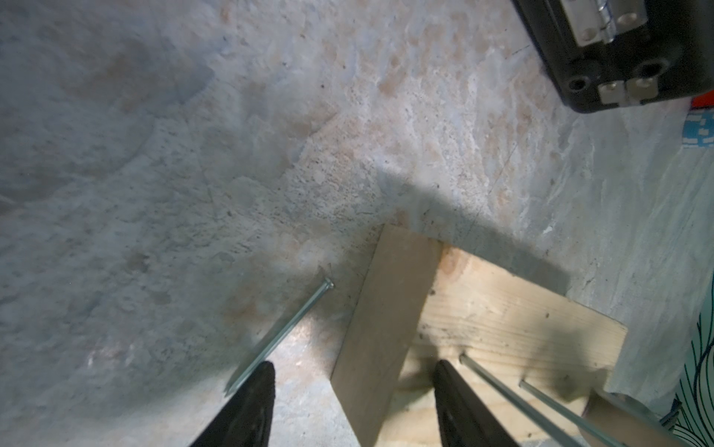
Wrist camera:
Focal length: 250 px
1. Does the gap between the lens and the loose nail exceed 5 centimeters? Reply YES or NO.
YES
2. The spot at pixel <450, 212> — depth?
13.6 centimeters
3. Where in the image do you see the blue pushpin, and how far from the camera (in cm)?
This photo doesn't show any blue pushpin.
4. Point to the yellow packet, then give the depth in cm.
I can't answer that: there isn't a yellow packet in the photo.
